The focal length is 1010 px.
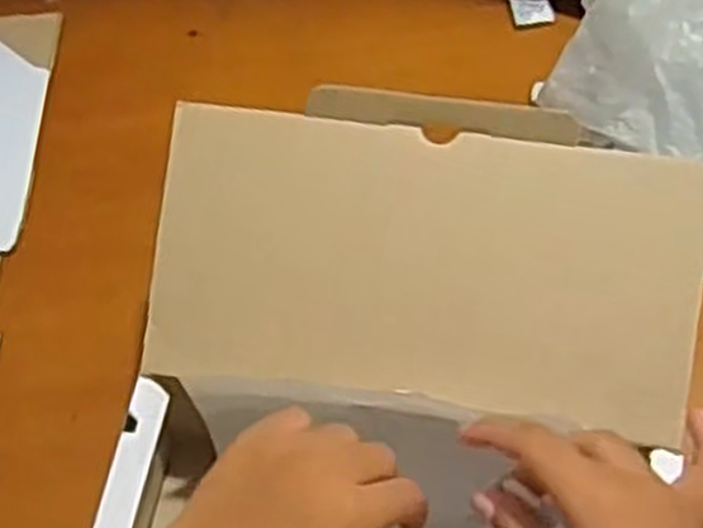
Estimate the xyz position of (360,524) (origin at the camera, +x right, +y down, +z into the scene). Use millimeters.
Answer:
(4, 110, 421)

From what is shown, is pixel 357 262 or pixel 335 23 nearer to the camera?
pixel 357 262

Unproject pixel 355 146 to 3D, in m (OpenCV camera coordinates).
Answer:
(0.002, -0.060, 0.531)

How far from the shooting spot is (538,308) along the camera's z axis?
0.525 meters

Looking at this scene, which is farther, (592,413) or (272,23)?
(272,23)

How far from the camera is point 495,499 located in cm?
42.6

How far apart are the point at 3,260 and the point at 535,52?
1.328 ft

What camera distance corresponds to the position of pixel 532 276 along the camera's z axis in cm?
52.6

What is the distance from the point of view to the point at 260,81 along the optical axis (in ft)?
2.501

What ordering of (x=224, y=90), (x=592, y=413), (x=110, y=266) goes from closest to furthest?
(x=592, y=413), (x=110, y=266), (x=224, y=90)

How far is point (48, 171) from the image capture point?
0.723 m

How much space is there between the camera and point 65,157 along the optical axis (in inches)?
28.64

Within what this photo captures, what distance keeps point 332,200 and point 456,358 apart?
0.346ft

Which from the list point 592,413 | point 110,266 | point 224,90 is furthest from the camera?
point 224,90

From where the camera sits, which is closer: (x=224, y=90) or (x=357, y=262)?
(x=357, y=262)

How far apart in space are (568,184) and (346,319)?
133 mm

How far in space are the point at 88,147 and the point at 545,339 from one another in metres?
0.377

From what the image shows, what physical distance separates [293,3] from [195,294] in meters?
0.342

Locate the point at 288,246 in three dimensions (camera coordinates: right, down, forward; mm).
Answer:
(-34, -9, 539)

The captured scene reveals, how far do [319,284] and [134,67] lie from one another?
312 millimetres

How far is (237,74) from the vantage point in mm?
769

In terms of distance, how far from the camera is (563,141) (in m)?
0.519

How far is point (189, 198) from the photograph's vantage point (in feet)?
1.758
